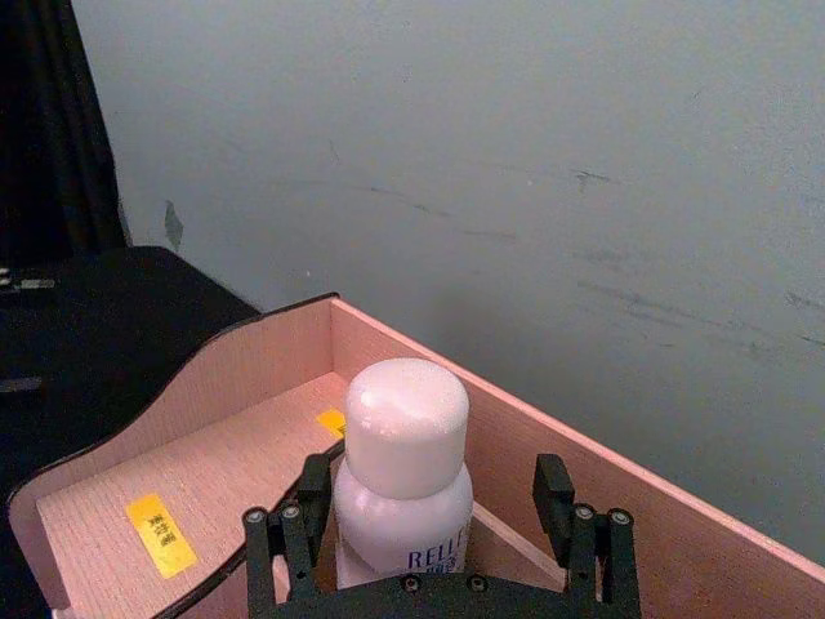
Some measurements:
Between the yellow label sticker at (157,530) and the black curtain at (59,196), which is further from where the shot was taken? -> The black curtain is more distant.
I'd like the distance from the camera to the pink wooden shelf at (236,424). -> Close to 11.6 in.
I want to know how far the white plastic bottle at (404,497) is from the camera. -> Estimated at 5.6 in.
